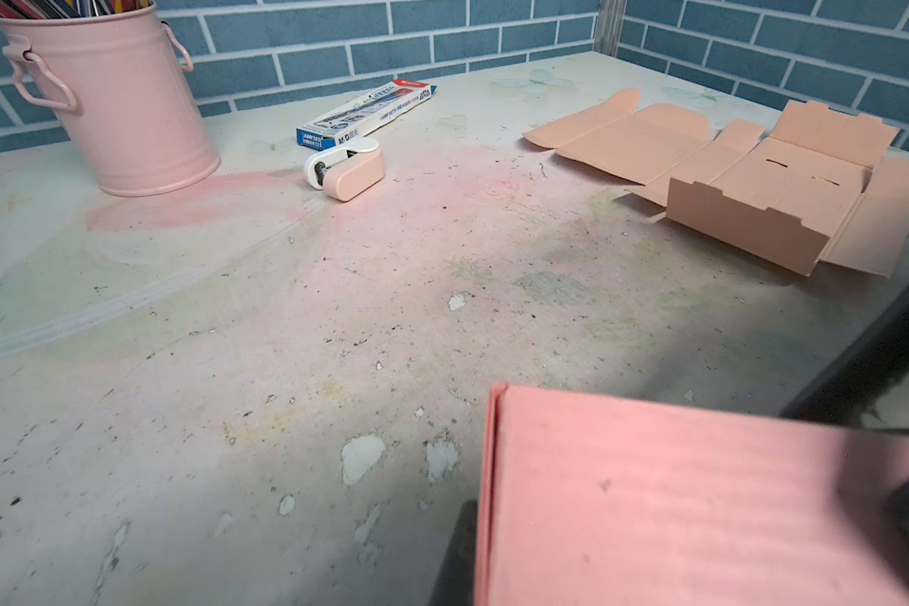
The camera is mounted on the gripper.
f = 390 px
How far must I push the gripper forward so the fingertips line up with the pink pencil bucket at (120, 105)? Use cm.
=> 25.8
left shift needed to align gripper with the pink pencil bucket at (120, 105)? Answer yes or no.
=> yes
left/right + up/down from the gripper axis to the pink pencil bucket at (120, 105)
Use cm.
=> left: 26.8 and up: 7.1
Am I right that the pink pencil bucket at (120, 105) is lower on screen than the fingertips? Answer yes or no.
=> no
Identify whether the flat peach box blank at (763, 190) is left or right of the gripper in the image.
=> right
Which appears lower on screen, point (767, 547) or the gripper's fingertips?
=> point (767, 547)
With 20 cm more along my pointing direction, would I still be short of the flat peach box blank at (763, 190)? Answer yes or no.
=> yes
